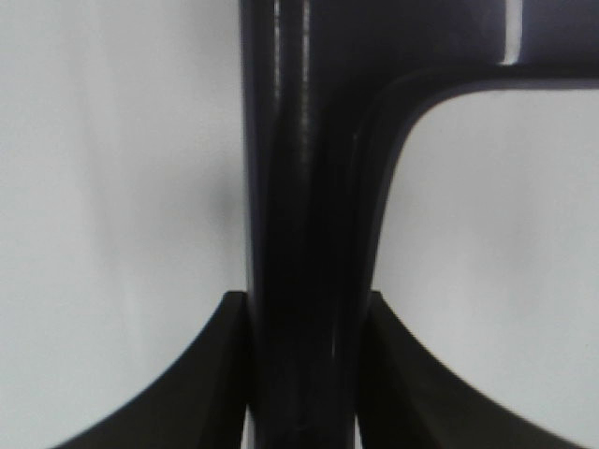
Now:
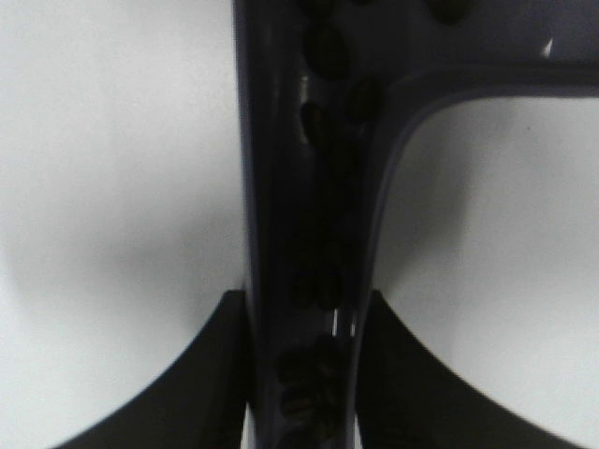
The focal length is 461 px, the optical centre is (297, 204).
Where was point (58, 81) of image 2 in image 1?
[155, 109]
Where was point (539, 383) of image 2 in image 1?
[460, 316]
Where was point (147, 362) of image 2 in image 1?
[190, 306]
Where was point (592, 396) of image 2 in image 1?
[498, 327]
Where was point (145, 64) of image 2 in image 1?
[208, 99]
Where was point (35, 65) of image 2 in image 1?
[142, 100]
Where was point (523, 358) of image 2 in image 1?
[447, 297]
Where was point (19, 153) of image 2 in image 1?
[124, 154]
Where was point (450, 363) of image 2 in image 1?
[399, 301]
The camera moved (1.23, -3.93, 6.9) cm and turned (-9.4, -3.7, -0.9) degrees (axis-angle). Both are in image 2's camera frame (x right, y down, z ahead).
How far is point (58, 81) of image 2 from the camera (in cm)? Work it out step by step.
Match in image 1: (155, 109)
Lens distortion: small
Corrected for the turn = (155, 109) rotated by (9.4, 3.7, 0.9) degrees = (183, 27)
Parallax in x = 183 - 58 = 125 px
Pixels from centre = 183 - 297 = -114 px
Depth = (focal length · move right - pixels from centre · move ahead) / parallax = (461 · 1.23 - (-114) · 6.9) / 125 = (567.03 - (-786.6)) / 125 = 1353.63 / 125 = 10.8 cm
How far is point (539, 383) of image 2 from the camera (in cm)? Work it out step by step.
Match in image 1: (460, 316)
Lens distortion: small
Corrected for the turn = (460, 316) rotated by (9.4, 3.7, 0.9) degrees = (488, 243)
Parallax in y = 243 - 383 = -140 px
Pixels from centre = 243 - 204 = 39 px
Depth = (focal length · move down - pixels from centre · move ahead) / parallax = (461 · (-3.93) - 39 · 6.9) / (-140) = (-1811.73 - 269.1) / (-140) = -2080.83 / (-140) = 14.9 cm
